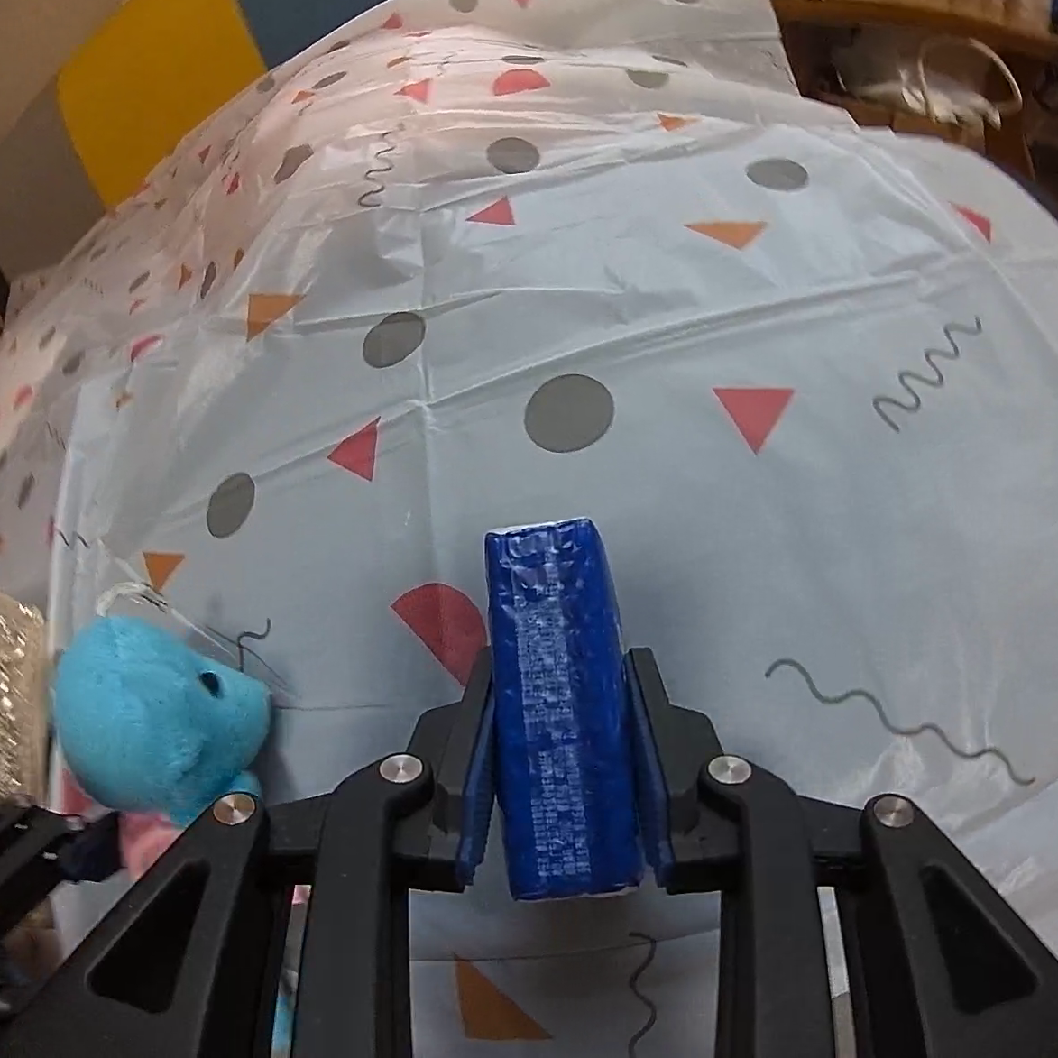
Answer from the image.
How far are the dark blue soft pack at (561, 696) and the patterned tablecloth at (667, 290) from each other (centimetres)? 16.7 cm
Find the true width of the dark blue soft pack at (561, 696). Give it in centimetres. Something like 2.4 cm.
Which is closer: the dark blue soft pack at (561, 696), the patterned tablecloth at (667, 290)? The dark blue soft pack is nearer.
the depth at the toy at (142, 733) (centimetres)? Maybe 10.9 cm.
